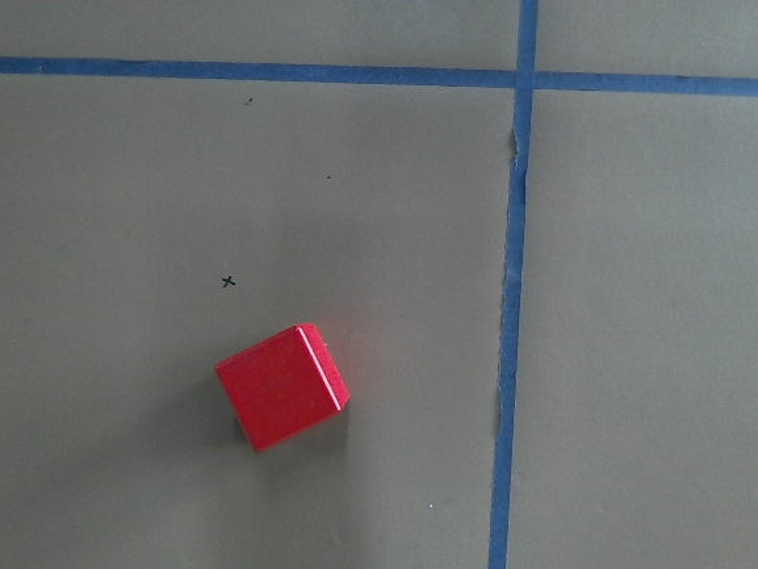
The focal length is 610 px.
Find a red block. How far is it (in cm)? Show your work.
Location: (284, 384)
Edge pixels: (261, 341), (305, 428)
Size in the image = √((305 - 261)² + (428 - 341)²) = 97 px
Actual size ≈ 4.9 cm
Depth = focal length × actual size / size in the image = 610 × 4.9 / 97 = 30.8 cm
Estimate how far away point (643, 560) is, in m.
0.344
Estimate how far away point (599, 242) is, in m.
0.343
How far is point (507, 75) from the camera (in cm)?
34.5
